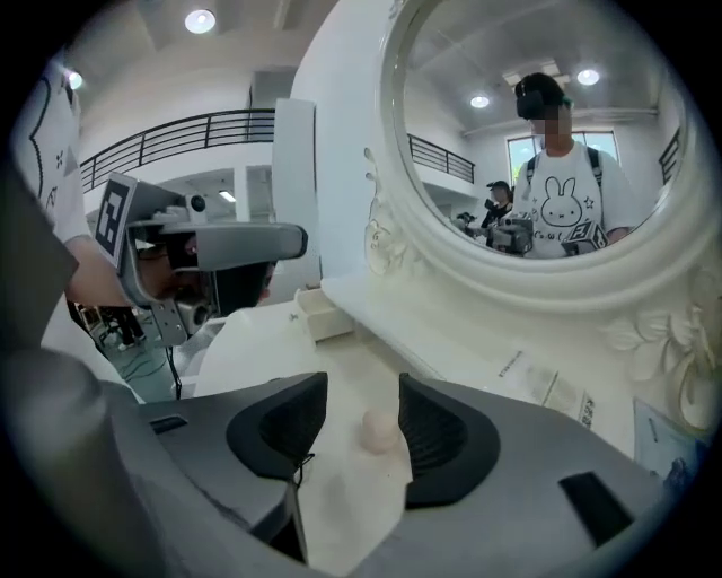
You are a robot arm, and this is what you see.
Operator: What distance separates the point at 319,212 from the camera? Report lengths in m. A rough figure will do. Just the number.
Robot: 0.98
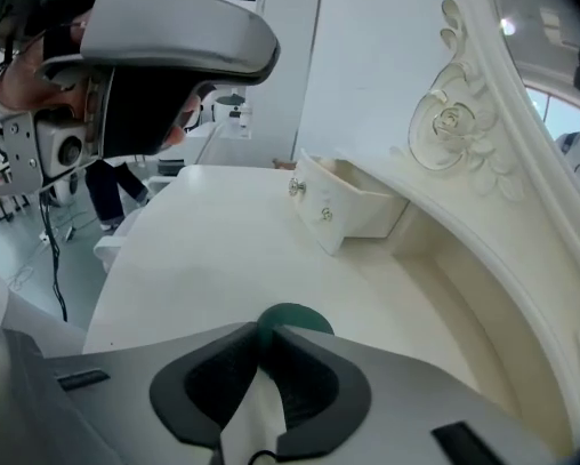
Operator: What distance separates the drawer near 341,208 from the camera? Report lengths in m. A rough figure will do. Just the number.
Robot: 0.17
